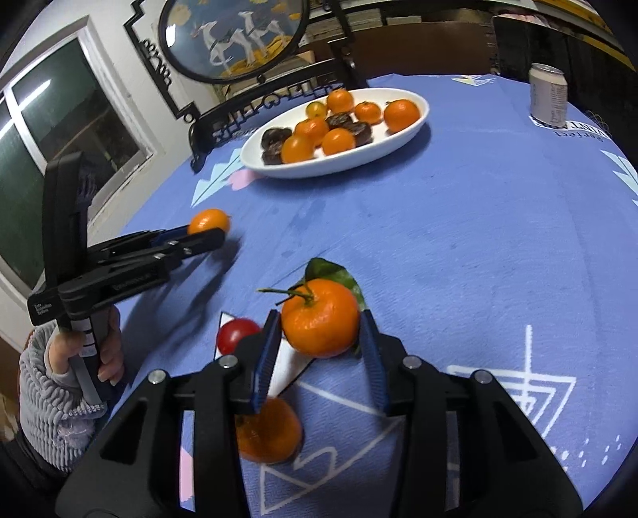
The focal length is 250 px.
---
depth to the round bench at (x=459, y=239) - 6.0 inches
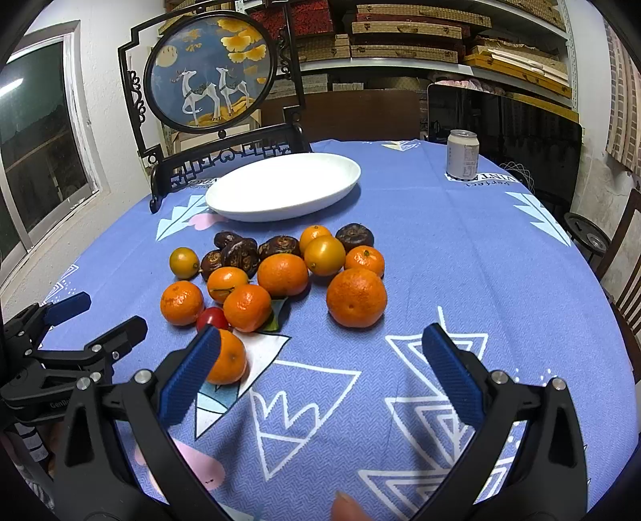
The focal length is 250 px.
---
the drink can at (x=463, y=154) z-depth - 14.5 inches
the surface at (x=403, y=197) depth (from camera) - 14.1 inches
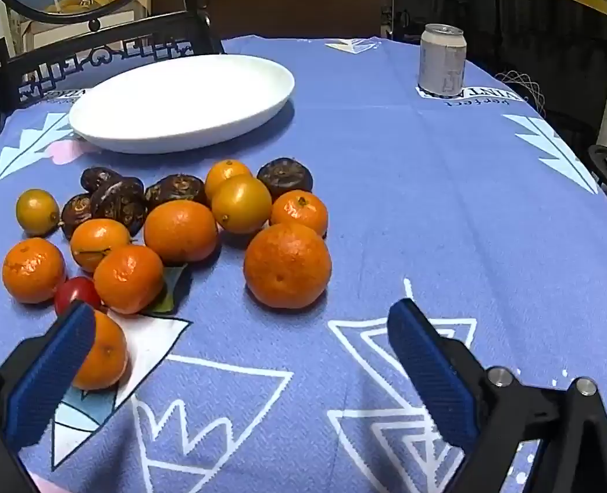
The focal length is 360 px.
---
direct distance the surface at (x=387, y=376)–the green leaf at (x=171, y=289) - 4.8 inches
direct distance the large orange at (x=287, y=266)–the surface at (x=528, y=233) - 7.6 inches
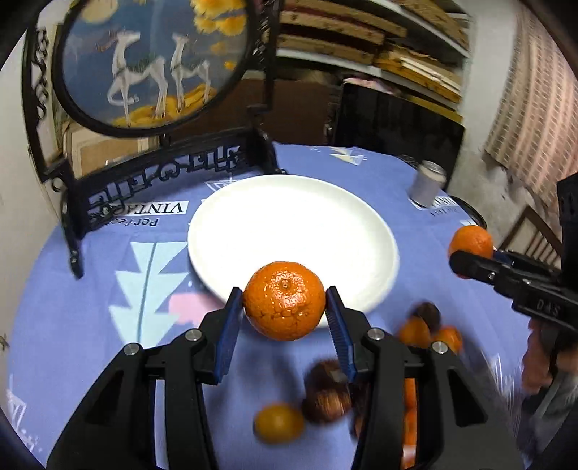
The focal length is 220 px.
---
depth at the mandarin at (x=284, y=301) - 4.1 inches
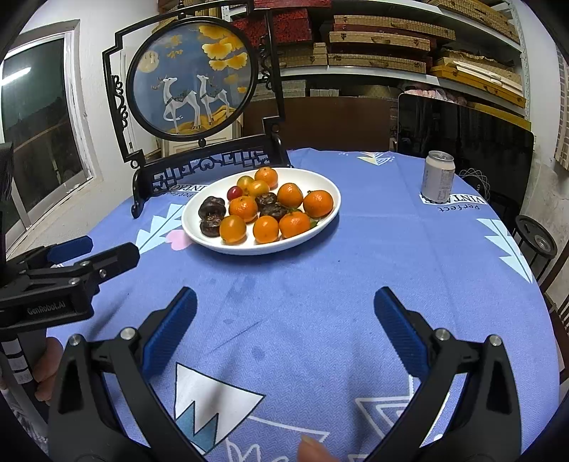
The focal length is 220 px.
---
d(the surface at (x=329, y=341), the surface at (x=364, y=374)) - 1.9 inches
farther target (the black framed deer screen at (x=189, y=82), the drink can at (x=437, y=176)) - The black framed deer screen
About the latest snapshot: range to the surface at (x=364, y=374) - 5.8 inches
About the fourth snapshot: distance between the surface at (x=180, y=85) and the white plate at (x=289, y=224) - 10.3 inches
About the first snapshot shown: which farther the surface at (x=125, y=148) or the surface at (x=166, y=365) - The surface at (x=125, y=148)
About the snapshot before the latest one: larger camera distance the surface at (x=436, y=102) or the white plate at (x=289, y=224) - The surface at (x=436, y=102)
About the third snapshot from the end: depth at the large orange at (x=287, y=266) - 6.8 inches
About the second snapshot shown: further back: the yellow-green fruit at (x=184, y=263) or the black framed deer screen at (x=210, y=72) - The black framed deer screen
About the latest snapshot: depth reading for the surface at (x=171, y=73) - 13.5 inches
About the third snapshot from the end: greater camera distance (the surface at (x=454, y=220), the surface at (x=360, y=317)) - The surface at (x=454, y=220)
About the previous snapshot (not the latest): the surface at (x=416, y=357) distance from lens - 2.6 inches
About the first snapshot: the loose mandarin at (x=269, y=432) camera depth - 3.4 inches
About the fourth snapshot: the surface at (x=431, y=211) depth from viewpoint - 16.4 inches
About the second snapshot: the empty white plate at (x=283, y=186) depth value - 16.5 inches
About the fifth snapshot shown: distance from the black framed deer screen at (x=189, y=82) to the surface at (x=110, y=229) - 14.7 inches
